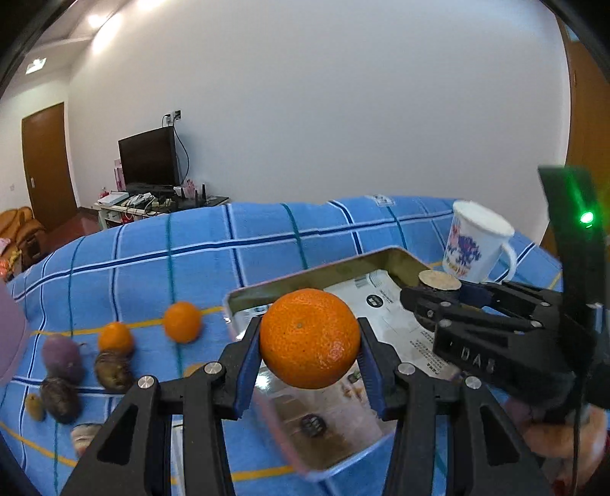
Does the camera see the shared tin tray @ (393,255) at a greater distance than the spot at pixel (252,363)? Write 1 for yes and 0 for no.
Answer: 1
Does the camera see the spot at pixel (449,183) at a greater distance than the spot at pixel (413,208)? Write 1 for yes and 0 for no.
Answer: 1
Does the camera see the spot at pixel (448,288) at a greater distance than the spot at pixel (158,209)? Write 1 for yes and 0 for no.
Answer: 0
What depth does the camera see the spot at pixel (288,263) at? Use millimeters.
Answer: 273 mm
How far is the spot at pixel (312,214) from where the picture was taken? Use millimeters.
Answer: 301 mm
